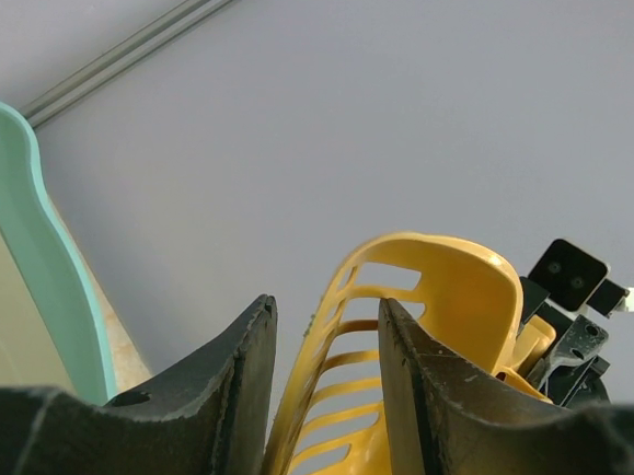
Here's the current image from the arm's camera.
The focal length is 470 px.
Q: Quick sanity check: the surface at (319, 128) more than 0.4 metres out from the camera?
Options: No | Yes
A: Yes
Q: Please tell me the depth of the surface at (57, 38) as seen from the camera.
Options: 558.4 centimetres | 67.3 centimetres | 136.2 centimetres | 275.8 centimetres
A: 67.3 centimetres
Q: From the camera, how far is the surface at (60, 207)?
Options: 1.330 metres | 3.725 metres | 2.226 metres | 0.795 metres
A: 0.795 metres
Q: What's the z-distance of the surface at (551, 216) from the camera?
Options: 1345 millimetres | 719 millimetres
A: 719 millimetres
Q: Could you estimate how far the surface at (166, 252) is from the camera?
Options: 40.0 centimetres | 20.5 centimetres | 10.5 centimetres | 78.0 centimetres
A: 78.0 centimetres
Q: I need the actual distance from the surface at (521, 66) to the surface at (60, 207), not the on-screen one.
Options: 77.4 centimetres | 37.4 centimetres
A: 77.4 centimetres
